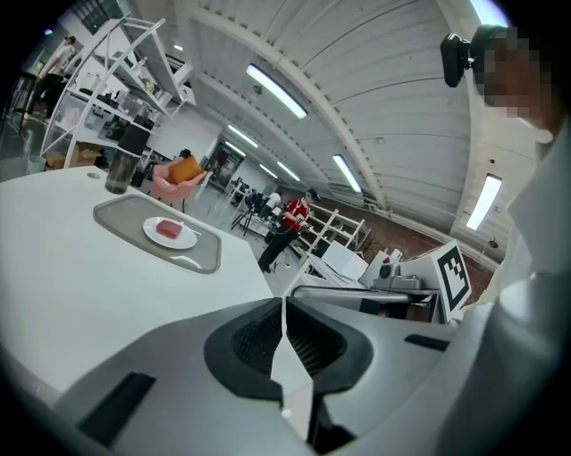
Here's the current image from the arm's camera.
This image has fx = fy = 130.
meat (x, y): (x=167, y=230)
